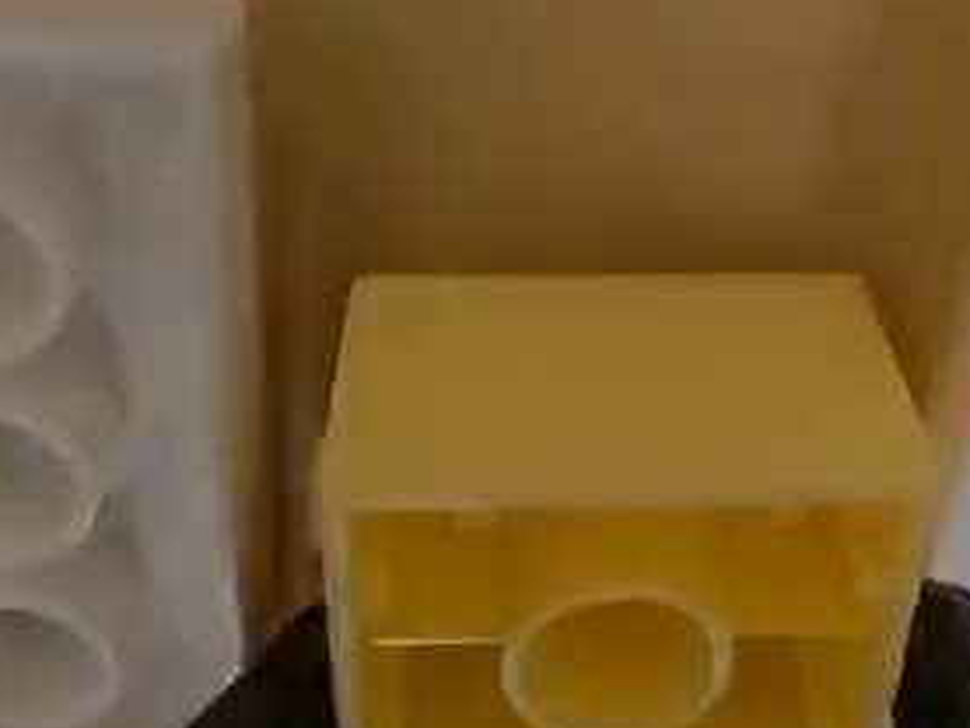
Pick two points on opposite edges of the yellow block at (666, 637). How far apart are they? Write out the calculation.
Actual size ≈ 3.1 cm
Edge pixels: (330, 637), (905, 637)
Apparent size = 905 - 330 = 575 px
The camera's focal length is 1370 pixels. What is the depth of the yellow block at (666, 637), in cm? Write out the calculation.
Distance = focal length × actual size / apparent size = 1370 × 3.1 / 575 = 7.4 cm
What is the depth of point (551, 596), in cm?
6.8
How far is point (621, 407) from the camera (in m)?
0.073
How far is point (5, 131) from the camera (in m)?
0.073
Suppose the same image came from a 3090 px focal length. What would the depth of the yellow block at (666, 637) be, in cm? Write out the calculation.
Distance = focal length × actual size / apparent size = 3090 × 3.1 / 575 = 16.7 cm
